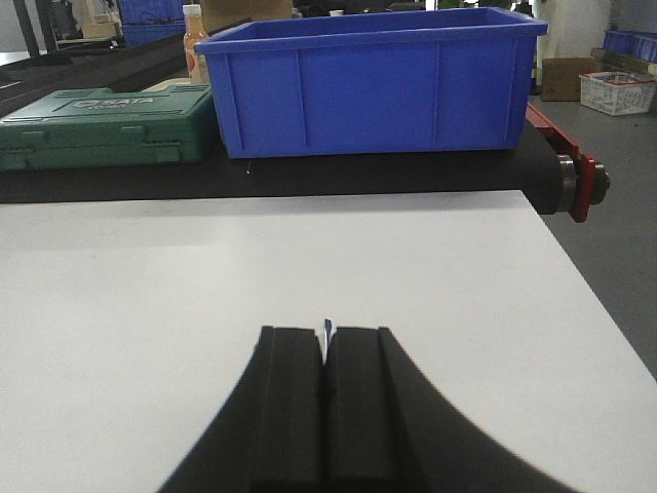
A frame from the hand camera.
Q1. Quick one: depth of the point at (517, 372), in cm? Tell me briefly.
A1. The point at (517, 372) sits 39.8 centimetres from the camera.

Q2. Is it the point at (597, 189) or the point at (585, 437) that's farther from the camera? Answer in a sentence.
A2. When the point at (597, 189) and the point at (585, 437) are compared by camera distance, the farther is the point at (597, 189).

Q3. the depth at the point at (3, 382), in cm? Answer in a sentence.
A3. From where the picture was taken, the point at (3, 382) is about 42.3 centimetres away.

